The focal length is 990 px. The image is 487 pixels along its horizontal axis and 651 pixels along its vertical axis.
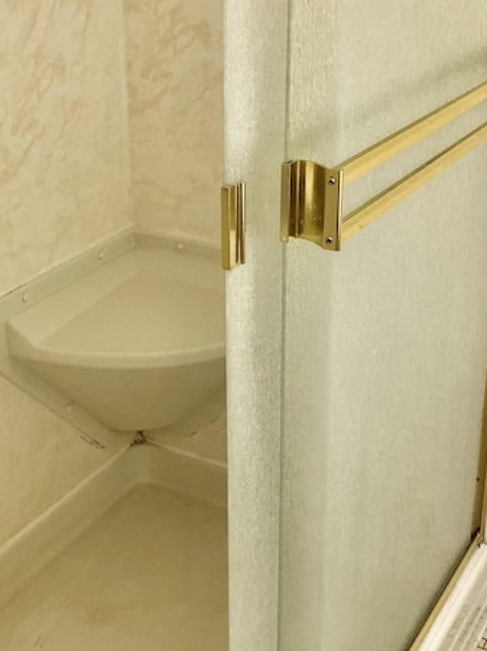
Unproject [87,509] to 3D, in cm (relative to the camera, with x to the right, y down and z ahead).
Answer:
(-30, 36, 193)

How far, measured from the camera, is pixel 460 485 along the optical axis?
5.04ft

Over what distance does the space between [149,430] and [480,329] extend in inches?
27.3

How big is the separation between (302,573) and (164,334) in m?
0.67

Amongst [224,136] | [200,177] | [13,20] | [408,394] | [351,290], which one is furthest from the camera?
[200,177]

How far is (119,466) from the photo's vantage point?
2017 mm

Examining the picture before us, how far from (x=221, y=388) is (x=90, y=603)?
44cm

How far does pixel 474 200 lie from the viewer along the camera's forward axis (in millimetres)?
1302

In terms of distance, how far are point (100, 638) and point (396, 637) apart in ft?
1.74

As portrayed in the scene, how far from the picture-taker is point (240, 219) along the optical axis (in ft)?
2.65

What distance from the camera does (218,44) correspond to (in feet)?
5.52

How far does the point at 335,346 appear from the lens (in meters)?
1.00

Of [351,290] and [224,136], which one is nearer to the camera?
[224,136]

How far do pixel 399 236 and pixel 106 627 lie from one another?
0.95 meters

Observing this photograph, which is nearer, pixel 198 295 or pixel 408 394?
pixel 408 394

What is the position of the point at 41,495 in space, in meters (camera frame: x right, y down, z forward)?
(-0.37, 0.31, 1.81)

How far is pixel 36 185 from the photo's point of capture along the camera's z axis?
1637 mm

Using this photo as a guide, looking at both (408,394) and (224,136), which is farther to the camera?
(408,394)

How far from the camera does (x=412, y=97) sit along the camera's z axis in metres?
1.02

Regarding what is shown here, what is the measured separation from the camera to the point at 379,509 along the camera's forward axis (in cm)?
121

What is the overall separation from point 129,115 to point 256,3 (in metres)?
1.11

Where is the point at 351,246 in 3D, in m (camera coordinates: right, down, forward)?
(0.10, -0.08, 0.97)

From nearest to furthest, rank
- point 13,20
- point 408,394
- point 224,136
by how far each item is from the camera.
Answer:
point 224,136, point 408,394, point 13,20
